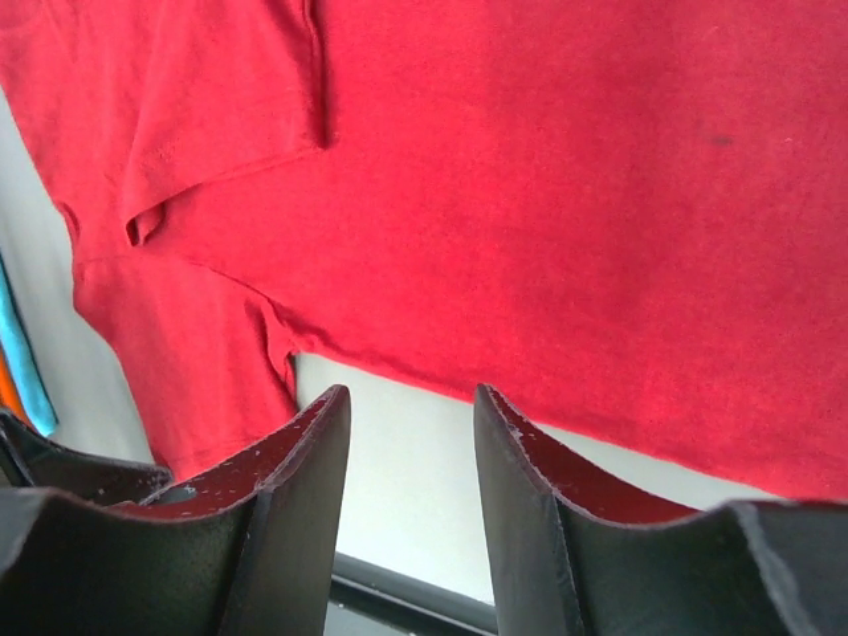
- end effector tip to the sleeve located at (225, 133) distance (cm): 18.8
